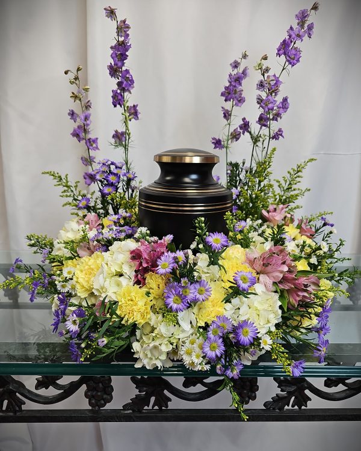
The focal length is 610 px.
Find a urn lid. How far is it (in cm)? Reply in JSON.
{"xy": [186, 156], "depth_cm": 107.0}
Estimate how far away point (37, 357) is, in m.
0.983
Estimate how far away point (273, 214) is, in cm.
121.6
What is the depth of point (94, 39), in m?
1.427
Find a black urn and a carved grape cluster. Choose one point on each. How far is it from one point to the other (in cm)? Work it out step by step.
Black urn: at (183, 195), depth ≈ 106.1 cm
Carved grape cluster: at (98, 391), depth ≈ 101.2 cm
Offset in the image plane ≈ 35.9 cm
Depth offset = 106.1 - 101.2 = 4.9 cm
Distance = √(offset in the image plane² + depth offset²) = √(35.9² + 4.9²) = 36.2 cm
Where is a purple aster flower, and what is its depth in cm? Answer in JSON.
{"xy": [175, 297], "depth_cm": 92.8}
